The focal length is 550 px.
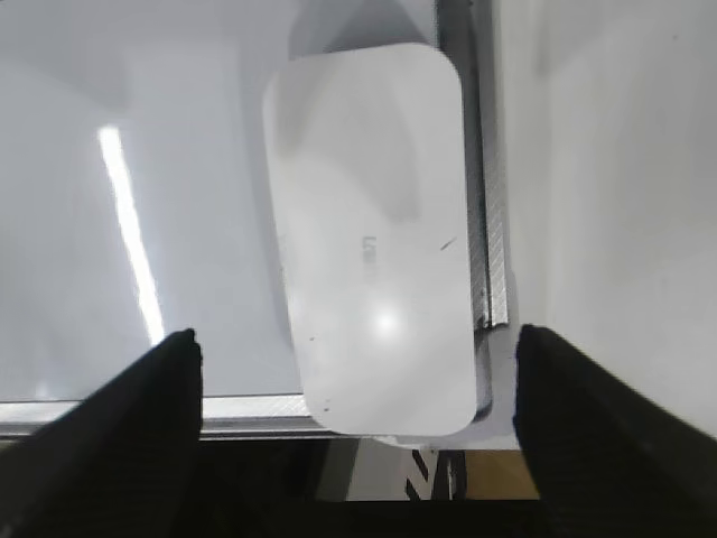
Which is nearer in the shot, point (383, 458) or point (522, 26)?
point (522, 26)

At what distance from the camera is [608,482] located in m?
0.077

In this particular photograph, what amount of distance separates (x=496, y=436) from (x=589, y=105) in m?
0.129

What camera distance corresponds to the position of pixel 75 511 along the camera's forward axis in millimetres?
66

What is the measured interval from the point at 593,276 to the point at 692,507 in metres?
0.152

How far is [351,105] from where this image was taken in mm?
167

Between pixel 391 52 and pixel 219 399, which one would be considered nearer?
pixel 391 52

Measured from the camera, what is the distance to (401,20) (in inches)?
7.26

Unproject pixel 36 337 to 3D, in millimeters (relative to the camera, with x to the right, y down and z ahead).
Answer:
(-142, 39, 243)

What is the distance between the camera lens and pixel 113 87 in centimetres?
20.5

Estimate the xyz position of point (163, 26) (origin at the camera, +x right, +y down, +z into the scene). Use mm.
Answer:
(-70, -79, 196)

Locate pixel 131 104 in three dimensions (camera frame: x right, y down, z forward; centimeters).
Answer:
(-8.5, -5.3, 20.6)

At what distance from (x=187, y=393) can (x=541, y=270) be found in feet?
0.476

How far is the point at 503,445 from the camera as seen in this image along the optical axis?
0.744 feet

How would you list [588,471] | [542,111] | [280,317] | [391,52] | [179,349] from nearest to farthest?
1. [588,471]
2. [179,349]
3. [391,52]
4. [542,111]
5. [280,317]

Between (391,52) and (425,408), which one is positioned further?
(425,408)

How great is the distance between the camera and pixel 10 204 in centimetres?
22.6

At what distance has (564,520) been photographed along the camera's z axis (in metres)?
0.090

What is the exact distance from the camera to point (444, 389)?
188 mm

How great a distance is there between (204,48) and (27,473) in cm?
16.2

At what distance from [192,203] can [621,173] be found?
0.158 m

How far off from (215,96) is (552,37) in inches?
4.66

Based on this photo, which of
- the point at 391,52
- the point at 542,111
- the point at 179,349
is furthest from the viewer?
the point at 542,111
